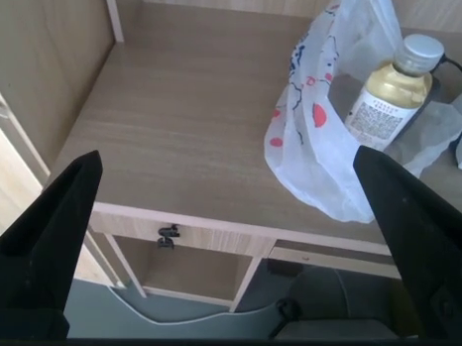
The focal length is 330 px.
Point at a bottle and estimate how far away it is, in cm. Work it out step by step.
Position in the image: (398, 86)
Endpoints: (374, 71), (419, 108)
Span in the image = √((419 − 374)² + (108 − 71)²) = 58 px
Real span ≈ 5.8 cm
Distance = focal length × real span / span in the image = 330 × 5.8 / 58 = 33.0 cm
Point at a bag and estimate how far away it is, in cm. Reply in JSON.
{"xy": [307, 171], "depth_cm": 37.6}
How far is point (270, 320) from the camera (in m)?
0.95
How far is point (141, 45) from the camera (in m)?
0.57
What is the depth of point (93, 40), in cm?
51.4
